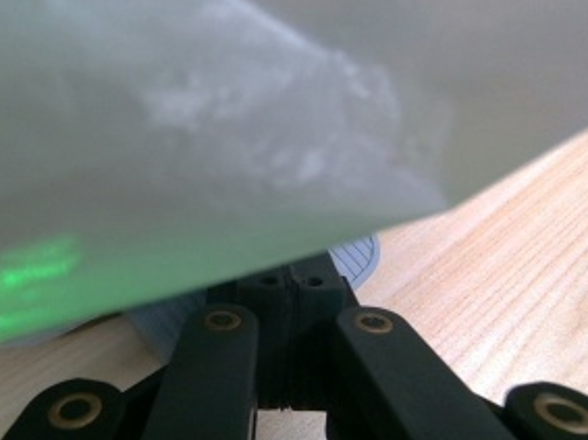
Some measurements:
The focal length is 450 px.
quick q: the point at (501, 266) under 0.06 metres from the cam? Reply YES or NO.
NO.
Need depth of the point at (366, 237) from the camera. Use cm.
14 centimetres from the camera.
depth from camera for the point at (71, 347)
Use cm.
Close to 10 centimetres.
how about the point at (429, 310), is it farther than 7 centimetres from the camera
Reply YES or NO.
YES.
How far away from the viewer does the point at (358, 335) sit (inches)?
Around 3 inches.
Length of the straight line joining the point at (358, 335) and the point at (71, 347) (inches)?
It comes to 3 inches.
